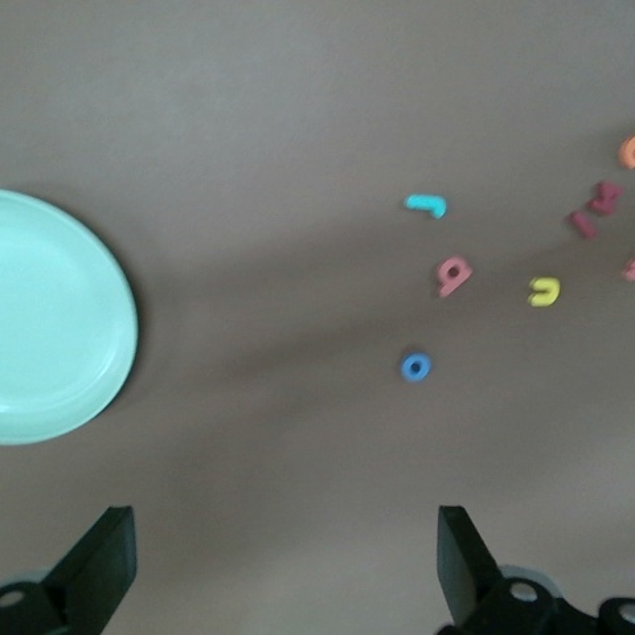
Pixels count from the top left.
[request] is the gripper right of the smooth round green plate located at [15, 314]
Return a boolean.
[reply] true
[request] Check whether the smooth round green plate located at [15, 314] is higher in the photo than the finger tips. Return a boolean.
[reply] True.
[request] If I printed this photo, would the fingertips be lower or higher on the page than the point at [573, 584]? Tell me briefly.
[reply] The fingertips are higher in the photo.
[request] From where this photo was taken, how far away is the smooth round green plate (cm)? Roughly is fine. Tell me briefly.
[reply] Approximately 40 centimeters.
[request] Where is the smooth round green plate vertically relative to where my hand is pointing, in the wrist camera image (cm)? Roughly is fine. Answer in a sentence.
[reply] Go 5 centimeters up.
